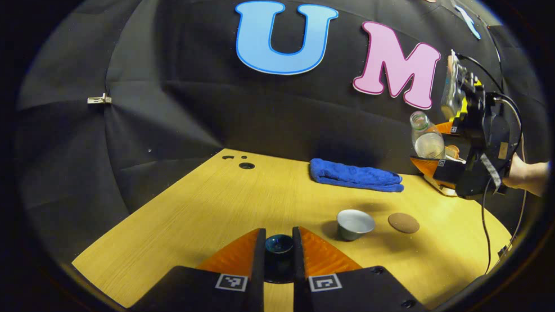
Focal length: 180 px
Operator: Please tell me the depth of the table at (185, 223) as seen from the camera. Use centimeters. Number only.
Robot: 28.9
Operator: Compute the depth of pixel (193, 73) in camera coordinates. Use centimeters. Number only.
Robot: 53.3
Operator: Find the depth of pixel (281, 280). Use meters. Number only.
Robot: 0.094
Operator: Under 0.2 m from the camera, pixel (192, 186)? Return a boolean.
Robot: false
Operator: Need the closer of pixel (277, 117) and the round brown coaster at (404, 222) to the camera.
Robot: round brown coaster at (404, 222)
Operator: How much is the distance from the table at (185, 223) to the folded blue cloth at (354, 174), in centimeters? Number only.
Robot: 54.8
